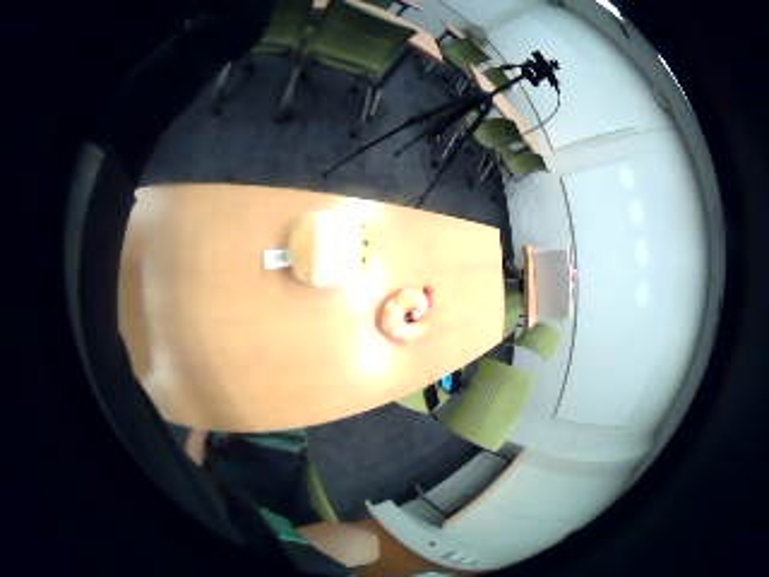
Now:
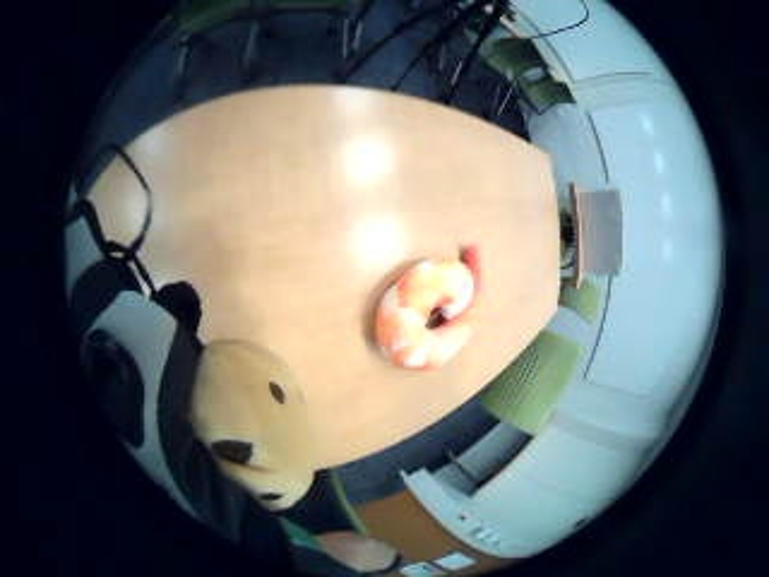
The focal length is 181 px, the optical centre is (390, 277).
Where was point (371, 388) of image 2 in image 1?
[376, 349]
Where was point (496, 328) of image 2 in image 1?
[445, 335]
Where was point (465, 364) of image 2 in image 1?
[425, 352]
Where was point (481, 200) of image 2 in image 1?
[439, 266]
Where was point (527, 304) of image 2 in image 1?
[470, 326]
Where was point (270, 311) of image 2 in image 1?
[346, 301]
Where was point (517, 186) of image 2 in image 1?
[465, 256]
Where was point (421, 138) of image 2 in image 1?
[413, 237]
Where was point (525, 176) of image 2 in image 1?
[472, 249]
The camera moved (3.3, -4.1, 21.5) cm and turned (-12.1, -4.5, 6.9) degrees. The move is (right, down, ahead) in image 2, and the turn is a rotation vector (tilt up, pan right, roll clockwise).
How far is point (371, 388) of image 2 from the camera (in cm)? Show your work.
In image 1: (376, 349)
Lens distortion: too large to triangulate
Depth by eye ≈ 16.3 cm
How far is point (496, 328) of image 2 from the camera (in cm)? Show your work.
In image 1: (445, 335)
Lens distortion: too large to triangulate
Depth by eye ≈ 24.3 cm
